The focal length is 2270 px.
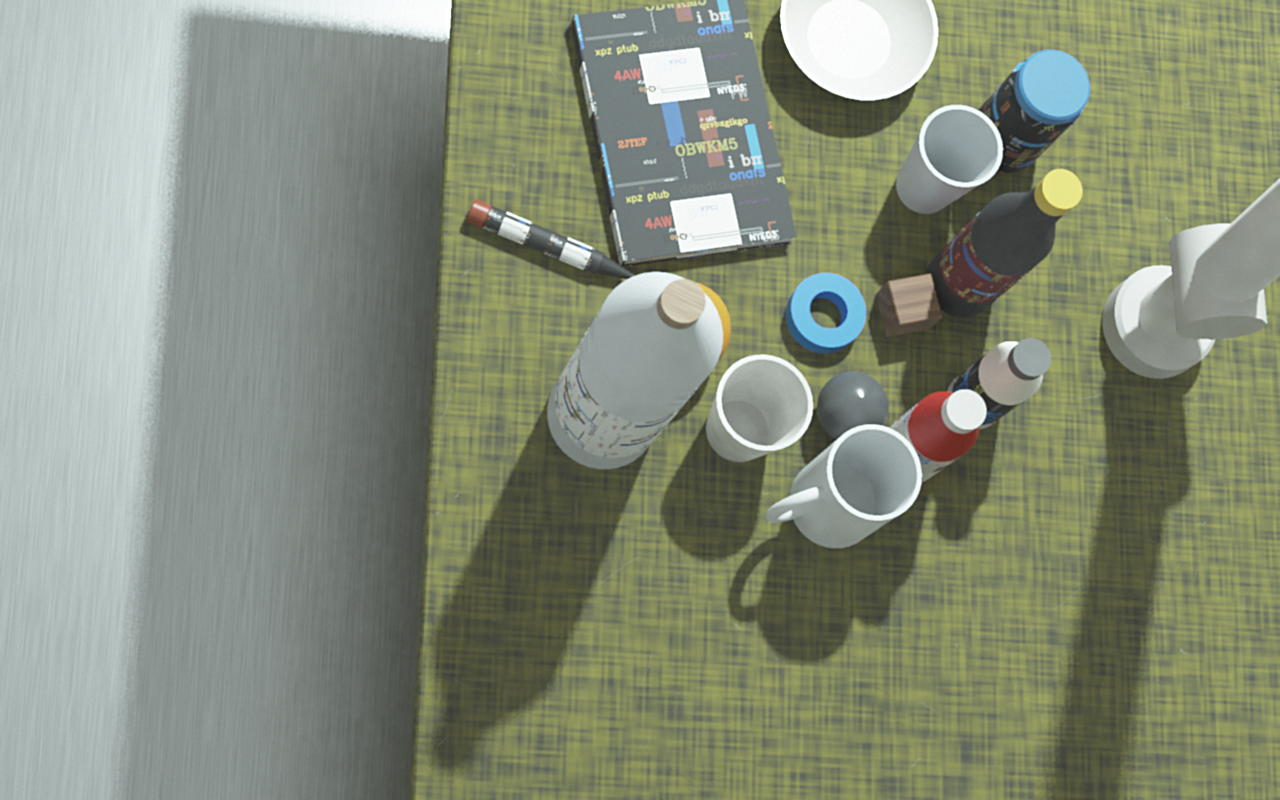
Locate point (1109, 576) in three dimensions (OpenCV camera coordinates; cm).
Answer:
(37.8, 14.2, 182.9)

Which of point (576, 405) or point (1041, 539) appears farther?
point (1041, 539)

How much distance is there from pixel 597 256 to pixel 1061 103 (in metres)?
0.385

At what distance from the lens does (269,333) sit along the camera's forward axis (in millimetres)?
2444

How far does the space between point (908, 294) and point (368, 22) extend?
3.165ft

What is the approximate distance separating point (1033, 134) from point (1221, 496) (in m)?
0.338

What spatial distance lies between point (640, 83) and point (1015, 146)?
0.308 metres

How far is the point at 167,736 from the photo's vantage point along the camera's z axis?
232.0 cm

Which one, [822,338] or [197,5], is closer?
[822,338]

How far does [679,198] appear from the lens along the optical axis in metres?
1.821

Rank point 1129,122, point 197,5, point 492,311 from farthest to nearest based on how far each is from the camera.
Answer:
point 197,5, point 1129,122, point 492,311

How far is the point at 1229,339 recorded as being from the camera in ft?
6.237

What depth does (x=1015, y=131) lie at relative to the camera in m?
1.820

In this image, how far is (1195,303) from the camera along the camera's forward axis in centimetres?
174.0

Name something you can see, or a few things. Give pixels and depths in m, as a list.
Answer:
- bottle [1005,376]: 1.733 m
- cup [758,408]: 1.802 m

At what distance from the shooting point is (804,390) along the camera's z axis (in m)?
1.726

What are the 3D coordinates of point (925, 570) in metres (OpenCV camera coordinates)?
(0.227, 0.135, 1.801)

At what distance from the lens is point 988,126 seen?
180.3 cm
